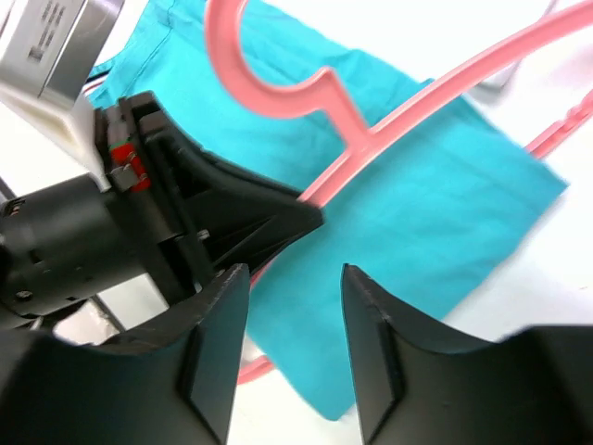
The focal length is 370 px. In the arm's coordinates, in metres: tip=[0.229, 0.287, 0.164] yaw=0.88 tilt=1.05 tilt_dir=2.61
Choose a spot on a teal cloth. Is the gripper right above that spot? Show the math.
Teal cloth: at (447, 203)
Going straight down, the gripper lands at: (347, 278)
Gap right in the image ≈ 0.079 m
Gap up in the image ≈ 0.055 m
Image right, in the arm's axes = (cos(yaw), sin(yaw)) = (cos(0.88), sin(0.88)) = (0.637, 0.771)
Image up, in the arm's axes = (-sin(yaw), cos(yaw)) = (-0.771, 0.637)
Move = gap right * image right + gap up * image up = 0.079 * (0.637, 0.771) + 0.055 * (-0.771, 0.637) = (0.008, 0.096) m
New position = tip + move = (0.229, 0.287) + (0.008, 0.096) = (0.237, 0.383) m
Length of the move = sqrt(0.008^2 + 0.096^2) = 0.096 m
Lined up (within 0.02 m)? 0.096 >= 0.02, so no
